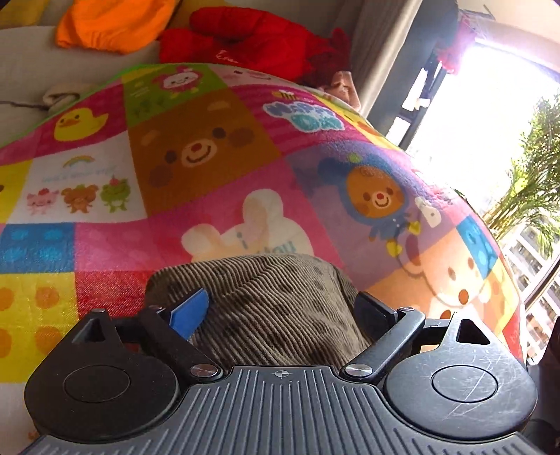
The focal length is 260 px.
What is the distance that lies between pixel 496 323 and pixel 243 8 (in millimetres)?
952

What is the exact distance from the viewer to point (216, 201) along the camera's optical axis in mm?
313

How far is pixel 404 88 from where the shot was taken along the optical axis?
2.854ft

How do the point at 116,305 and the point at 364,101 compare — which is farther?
the point at 364,101

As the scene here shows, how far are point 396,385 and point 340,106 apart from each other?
59.1 centimetres

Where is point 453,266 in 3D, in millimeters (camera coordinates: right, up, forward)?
(242, -47, 311)

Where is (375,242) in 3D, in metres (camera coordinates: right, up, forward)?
(0.115, -0.012, 0.311)

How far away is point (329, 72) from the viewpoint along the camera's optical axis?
2.085 ft

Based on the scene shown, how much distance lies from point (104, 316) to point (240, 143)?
30.0 cm

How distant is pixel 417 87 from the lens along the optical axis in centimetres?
206.0

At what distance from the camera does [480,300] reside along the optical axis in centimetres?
29.9

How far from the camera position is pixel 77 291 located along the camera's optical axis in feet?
0.501

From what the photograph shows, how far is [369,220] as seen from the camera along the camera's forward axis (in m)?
0.315

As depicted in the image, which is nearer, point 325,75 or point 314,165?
point 314,165

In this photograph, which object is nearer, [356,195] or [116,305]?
[116,305]

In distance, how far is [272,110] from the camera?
377 millimetres

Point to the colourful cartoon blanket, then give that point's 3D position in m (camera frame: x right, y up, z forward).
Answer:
(210, 154), at (-0.095, 0.104, 0.332)

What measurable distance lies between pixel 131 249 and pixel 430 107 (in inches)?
111.81
